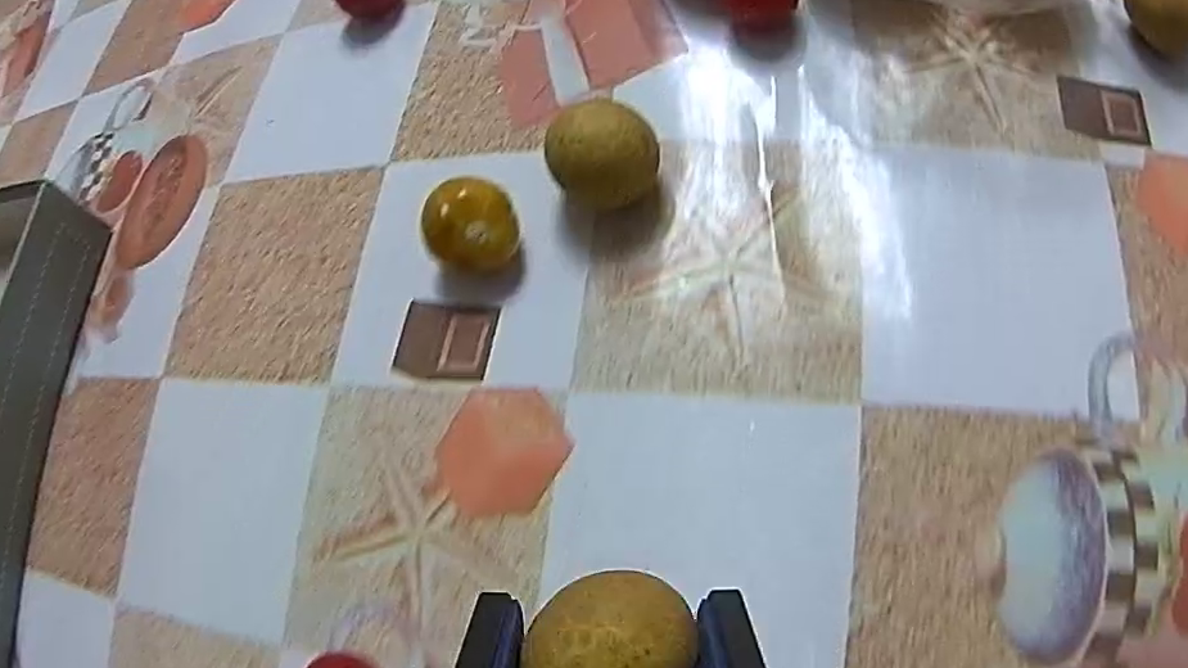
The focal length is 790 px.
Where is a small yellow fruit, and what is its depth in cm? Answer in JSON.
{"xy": [471, 225], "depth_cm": 17.3}
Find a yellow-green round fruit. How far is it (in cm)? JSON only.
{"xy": [609, 655], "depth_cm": 10.8}
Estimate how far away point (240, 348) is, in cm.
20.3
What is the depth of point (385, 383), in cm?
18.7
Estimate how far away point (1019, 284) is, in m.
0.155
